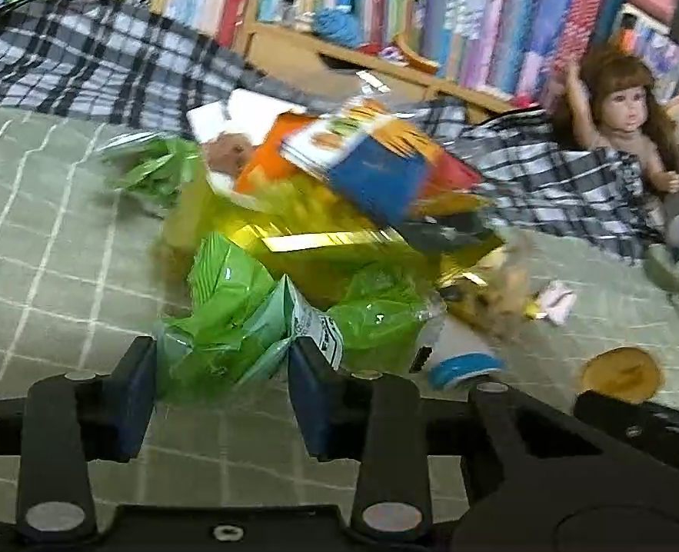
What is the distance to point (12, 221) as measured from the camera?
0.269 metres

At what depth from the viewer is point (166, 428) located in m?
0.210

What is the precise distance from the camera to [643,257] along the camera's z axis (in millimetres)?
610

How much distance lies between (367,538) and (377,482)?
1.1cm

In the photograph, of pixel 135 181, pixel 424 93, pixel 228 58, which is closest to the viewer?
pixel 135 181

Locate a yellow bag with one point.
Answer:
(308, 251)

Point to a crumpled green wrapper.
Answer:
[231,312]

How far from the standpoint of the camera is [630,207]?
2.241ft

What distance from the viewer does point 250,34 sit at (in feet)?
2.060

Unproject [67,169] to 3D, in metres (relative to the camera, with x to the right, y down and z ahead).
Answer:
(-0.167, -0.065, 0.323)

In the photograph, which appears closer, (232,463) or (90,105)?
(232,463)

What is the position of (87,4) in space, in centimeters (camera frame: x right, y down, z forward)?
(-27.1, -29.9, 53.8)

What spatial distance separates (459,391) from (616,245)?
0.408 metres

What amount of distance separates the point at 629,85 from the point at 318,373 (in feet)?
2.316

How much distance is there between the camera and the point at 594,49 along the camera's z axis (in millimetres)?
698

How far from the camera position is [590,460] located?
0.242ft

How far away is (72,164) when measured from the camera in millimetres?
329

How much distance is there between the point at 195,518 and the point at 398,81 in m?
0.694

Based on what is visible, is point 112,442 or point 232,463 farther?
point 232,463
